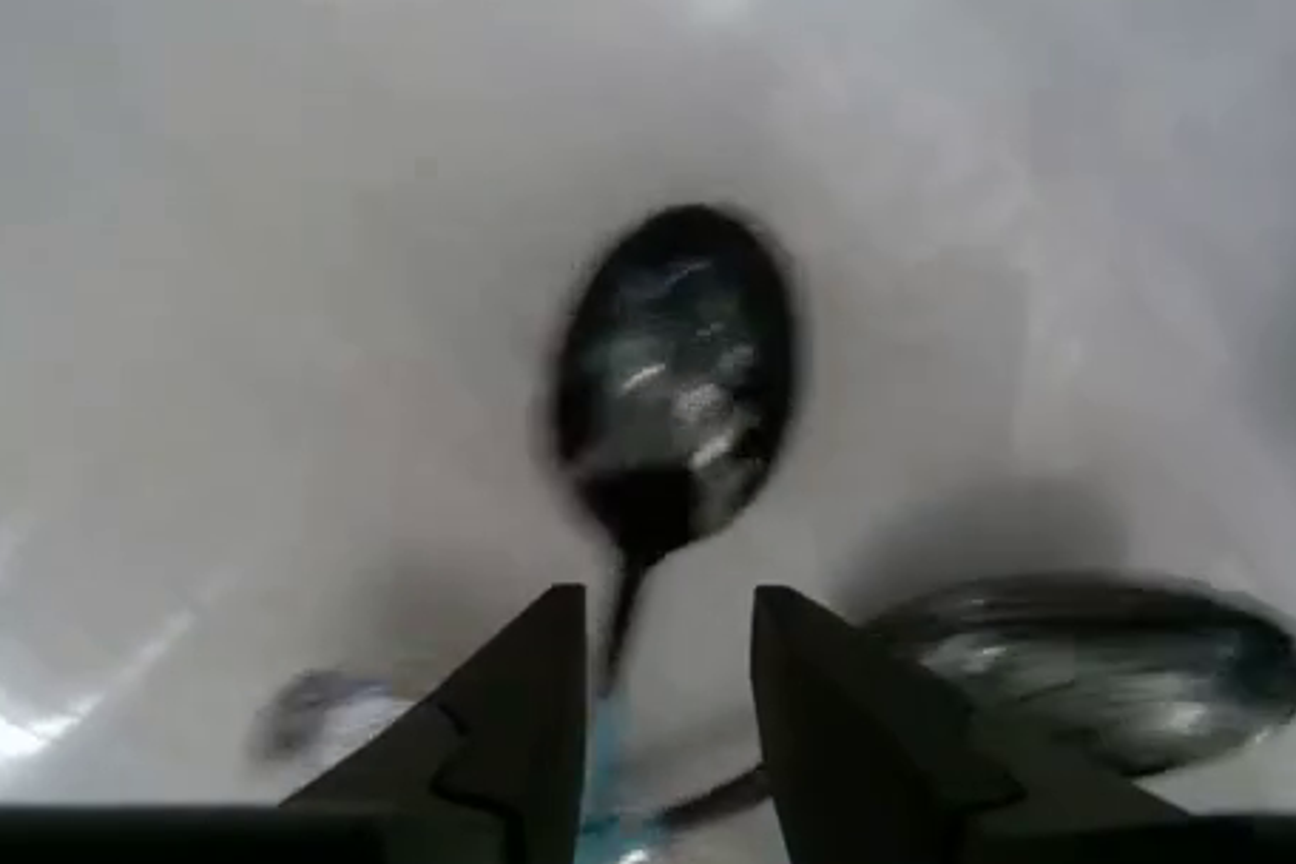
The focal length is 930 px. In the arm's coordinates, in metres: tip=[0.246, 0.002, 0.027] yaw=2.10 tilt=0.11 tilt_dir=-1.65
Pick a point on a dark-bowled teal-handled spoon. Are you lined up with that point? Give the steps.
Dark-bowled teal-handled spoon: at (666, 379)
Spot straight below the gripper: (668, 563)
Error right in the picture ~ -0.001 m
Error up in the picture ~ 0.026 m
Picture right, in the arm's axes = (cos(yaw), sin(yaw)) = (cos(2.10), sin(2.10)) = (-0.505, 0.863)
Picture up, in the arm's axes = (-sin(yaw), cos(yaw)) = (-0.863, -0.505)
Move = error right * picture right + error up * picture up = -0.001 * (-0.505, 0.863) + 0.026 * (-0.863, -0.505) = (-0.022, -0.014) m
New position = tip + move = (0.246, 0.002) + (-0.022, -0.014) = (0.224, -0.012) m
Length of the move = sqrt((-0.022)**2 + (-0.014)**2) = 0.026 m
Lined up (within 0.02 m)? 0.026 >= 0.02, so no
